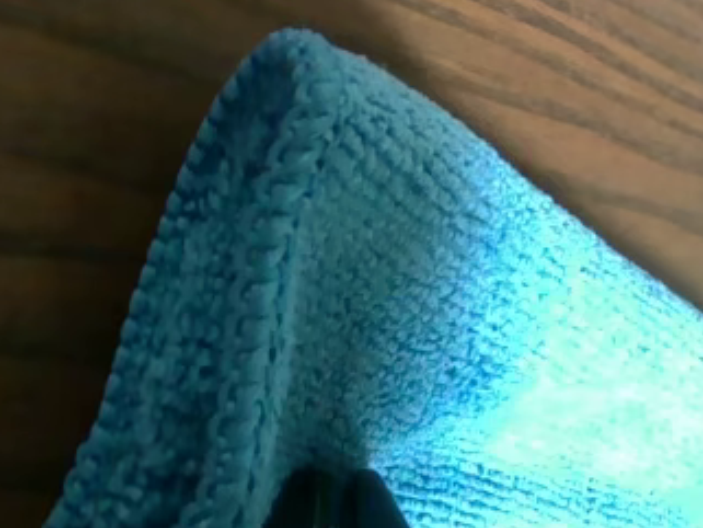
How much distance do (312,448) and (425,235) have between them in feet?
0.104

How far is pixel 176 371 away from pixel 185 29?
0.039 m

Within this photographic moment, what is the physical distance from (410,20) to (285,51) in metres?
0.030

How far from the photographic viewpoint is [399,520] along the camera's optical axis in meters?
0.078

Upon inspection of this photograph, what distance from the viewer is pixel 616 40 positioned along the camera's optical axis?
14.0 centimetres

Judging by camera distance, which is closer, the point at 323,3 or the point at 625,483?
the point at 323,3

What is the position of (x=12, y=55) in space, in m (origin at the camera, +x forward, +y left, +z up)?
(0.070, 0.034, 0.021)

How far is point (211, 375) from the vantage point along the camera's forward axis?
0.078 metres

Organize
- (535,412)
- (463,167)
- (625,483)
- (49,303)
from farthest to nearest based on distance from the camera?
1. (625,483)
2. (535,412)
3. (463,167)
4. (49,303)

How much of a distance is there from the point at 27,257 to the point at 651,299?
0.355ft

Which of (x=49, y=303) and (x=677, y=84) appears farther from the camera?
(x=677, y=84)

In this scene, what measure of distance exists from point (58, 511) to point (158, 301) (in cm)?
2.5

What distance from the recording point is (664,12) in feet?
0.494

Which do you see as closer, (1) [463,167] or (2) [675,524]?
(1) [463,167]

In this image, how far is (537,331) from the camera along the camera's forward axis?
115 millimetres

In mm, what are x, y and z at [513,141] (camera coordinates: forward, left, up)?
(124, -28, 21)

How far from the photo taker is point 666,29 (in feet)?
0.499

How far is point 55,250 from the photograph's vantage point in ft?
0.247

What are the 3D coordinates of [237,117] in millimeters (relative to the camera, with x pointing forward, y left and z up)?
(82, 13, 17)

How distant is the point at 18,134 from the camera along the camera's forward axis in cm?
7.1

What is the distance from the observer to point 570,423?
131mm

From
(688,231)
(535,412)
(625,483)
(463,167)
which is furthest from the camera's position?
(688,231)
